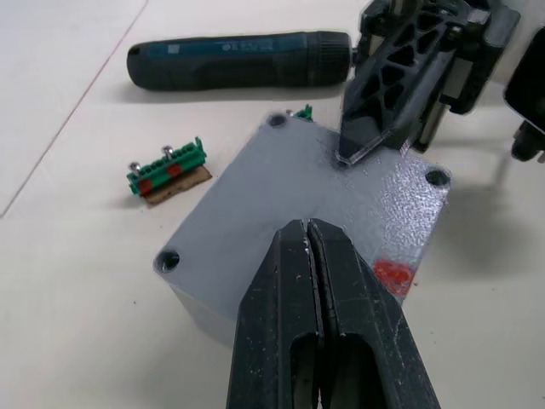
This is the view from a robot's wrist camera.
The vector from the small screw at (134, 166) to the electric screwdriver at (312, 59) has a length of 15.3 cm.
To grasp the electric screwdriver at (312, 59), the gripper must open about 3.6 cm.
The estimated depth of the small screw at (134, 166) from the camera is 19.1 cm.
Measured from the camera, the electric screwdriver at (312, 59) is 25.2 cm away.
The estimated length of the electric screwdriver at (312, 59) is 17.1 cm.
